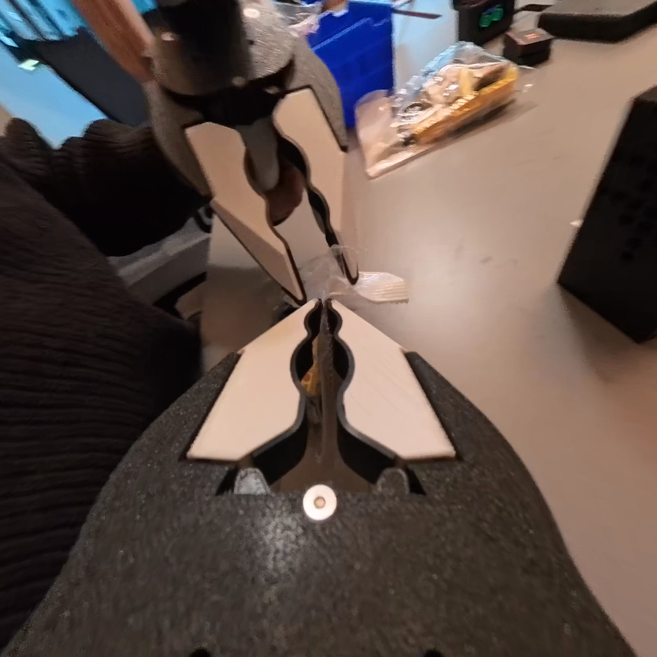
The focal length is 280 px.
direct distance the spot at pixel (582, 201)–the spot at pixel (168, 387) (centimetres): 35.1
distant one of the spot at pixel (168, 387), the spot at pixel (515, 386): spot at pixel (168, 387)
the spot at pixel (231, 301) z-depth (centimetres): 29.4
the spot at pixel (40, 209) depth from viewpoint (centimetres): 20.1
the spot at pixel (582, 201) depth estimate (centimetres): 21.3
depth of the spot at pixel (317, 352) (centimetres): 15.4
